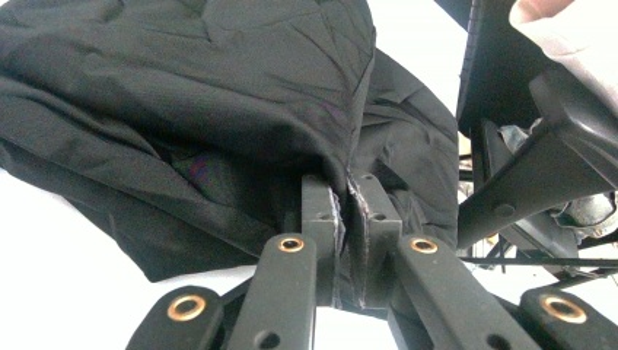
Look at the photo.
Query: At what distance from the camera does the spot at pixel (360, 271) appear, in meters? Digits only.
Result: 0.085
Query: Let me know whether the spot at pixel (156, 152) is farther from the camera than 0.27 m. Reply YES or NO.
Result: NO
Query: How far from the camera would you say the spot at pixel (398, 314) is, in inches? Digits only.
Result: 2.9
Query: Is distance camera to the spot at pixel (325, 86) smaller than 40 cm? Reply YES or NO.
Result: YES
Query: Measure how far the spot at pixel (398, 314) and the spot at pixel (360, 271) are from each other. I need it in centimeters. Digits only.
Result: 1.5
